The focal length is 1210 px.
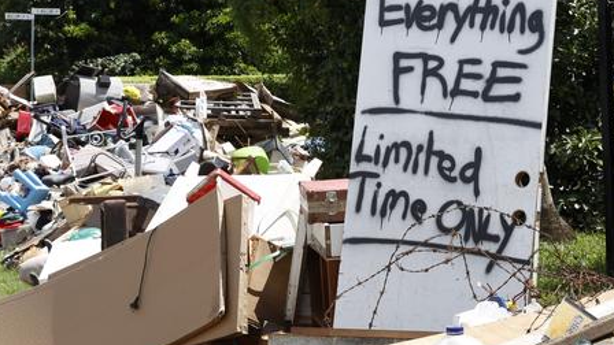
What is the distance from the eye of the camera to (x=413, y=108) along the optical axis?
5699mm

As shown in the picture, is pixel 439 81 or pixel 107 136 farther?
pixel 107 136

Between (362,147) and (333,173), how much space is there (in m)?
7.33

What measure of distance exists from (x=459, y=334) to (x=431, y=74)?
6.26ft

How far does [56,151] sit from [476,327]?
14809 mm

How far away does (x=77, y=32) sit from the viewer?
33.6m

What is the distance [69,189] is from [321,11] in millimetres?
4440

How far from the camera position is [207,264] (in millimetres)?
6046

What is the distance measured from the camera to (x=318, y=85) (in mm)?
13609

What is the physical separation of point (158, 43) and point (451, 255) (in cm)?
2897

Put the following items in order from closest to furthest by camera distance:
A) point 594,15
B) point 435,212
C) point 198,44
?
1. point 435,212
2. point 594,15
3. point 198,44

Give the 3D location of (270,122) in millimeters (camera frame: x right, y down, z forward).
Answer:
(-628, -865, 20845)

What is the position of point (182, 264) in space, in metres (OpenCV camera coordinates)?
(-0.64, 0.48, 6.24)

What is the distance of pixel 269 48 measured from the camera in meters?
14.6

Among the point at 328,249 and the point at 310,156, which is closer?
the point at 328,249

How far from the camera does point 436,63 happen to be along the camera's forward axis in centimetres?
566

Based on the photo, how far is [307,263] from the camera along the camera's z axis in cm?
644

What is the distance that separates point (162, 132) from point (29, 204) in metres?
3.07

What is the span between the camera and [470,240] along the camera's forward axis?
17.9ft

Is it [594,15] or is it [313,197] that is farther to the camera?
[594,15]

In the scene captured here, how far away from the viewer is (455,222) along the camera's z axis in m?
5.52

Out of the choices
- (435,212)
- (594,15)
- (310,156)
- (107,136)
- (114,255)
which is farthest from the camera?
(107,136)

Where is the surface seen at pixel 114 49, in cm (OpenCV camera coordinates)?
(-551, -351, 3454)
